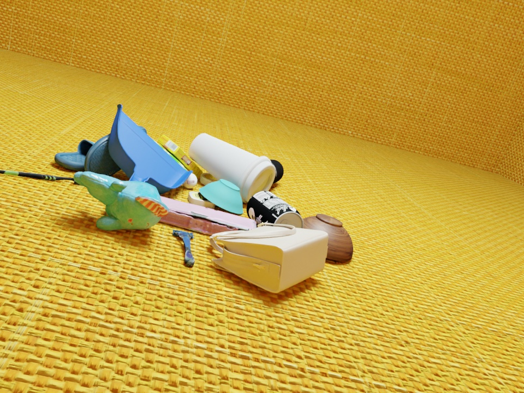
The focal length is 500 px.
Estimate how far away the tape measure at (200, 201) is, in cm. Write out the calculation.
Opposite edges: (187, 198), (214, 204)
True size across the view: about 6.7 cm
Size in the image = sqrt((214 - 187)^2 + (204 - 198)^2) = 28 px
Depth = focal length * true size / size in the image = 500 * 6.7 / 28 = 119.6 cm
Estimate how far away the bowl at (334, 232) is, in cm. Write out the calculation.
Opposite edges: (316, 214), (349, 261)
True size across the view: about 12.6 cm
Size in the image = sqrt((349 - 316)^2 + (261 - 214)^2) = 57 px
Depth = focal length * true size / size in the image = 500 * 12.6 / 57 = 110.5 cm
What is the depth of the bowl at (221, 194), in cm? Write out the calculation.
Opposite edges: (199, 190), (243, 212)
True size across the view: about 12.0 cm
Size in the image = sqrt((243 - 199)^2 + (212 - 190)^2) = 49 px
Depth = focal length * true size / size in the image = 500 * 12.0 / 49 = 122.4 cm
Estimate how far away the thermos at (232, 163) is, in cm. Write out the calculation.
Opposite edges: (200, 133), (268, 190)
True size across the view: about 23.4 cm
Size in the image = sqrt((268 - 200)^2 + (190 - 133)^2) = 89 px
Depth = focal length * true size / size in the image = 500 * 23.4 / 89 = 131.5 cm
